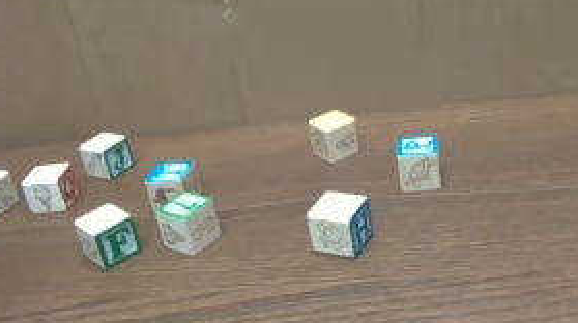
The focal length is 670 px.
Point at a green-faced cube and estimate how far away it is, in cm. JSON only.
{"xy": [104, 226], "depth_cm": 45.6}
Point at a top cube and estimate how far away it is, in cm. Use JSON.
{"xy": [334, 141], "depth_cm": 54.7}
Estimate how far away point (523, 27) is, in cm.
58.2
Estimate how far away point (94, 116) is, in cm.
66.7
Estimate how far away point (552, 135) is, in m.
0.540
